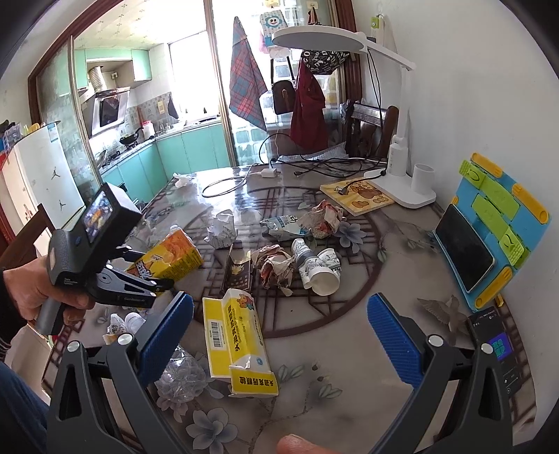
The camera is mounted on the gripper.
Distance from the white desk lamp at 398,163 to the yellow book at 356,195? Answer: 17.7 cm
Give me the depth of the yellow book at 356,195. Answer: 50.7 cm
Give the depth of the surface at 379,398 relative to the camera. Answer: 17.2 cm
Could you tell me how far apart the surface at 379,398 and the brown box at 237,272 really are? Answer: 27.7 cm
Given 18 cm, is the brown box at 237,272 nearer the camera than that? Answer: No
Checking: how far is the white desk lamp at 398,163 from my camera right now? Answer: 51.6 cm
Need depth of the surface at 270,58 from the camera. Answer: 84.0 cm
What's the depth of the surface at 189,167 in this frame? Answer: 271.6 cm
